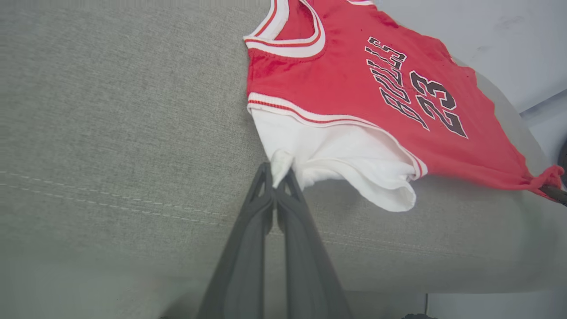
Input: I want to know how far the point at <306, 81> is from the camera. Report lengths in millimeters.
Output: The depth of the point at <306, 81> is 218 millimetres.
Input: camera to the point at <384, 32> longer than camera to the point at <58, 47>?
Output: yes
Input: What's the depth to the point at <394, 86> (millimeters)?
Output: Judging by eye, the point at <394, 86> is 277 millimetres from the camera.
Input: Is the point at <323, 140> in excess of 330 millimetres from the lens?
Output: no
Input: Between the point at <470, 82> and the point at <123, 103>, which is further from where the shot was taken?
Output: From the camera's viewpoint, the farther of the point at <123, 103> and the point at <470, 82> is the point at <470, 82>.
Input: Between the point at <470, 82> and the point at <123, 103>, how far is it (millimeters)?
Output: The vector from the point at <123, 103> to the point at <470, 82> has a length of 535 millimetres.
